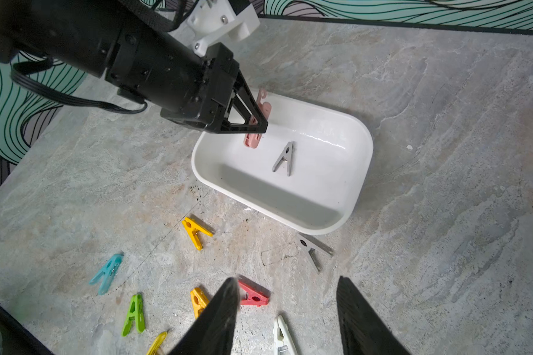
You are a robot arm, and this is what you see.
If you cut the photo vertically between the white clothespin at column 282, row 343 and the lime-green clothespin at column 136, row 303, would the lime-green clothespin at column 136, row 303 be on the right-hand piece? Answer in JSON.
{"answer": "no"}
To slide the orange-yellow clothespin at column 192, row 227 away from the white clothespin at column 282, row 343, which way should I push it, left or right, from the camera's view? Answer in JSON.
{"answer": "left"}
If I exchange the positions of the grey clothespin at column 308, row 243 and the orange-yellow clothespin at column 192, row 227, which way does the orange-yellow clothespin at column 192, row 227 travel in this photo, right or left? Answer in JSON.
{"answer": "right"}
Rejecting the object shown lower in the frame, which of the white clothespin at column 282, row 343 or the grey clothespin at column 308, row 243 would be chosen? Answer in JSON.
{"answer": "the grey clothespin"}
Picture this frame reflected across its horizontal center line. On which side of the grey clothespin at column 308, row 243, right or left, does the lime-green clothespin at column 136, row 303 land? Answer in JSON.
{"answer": "left"}
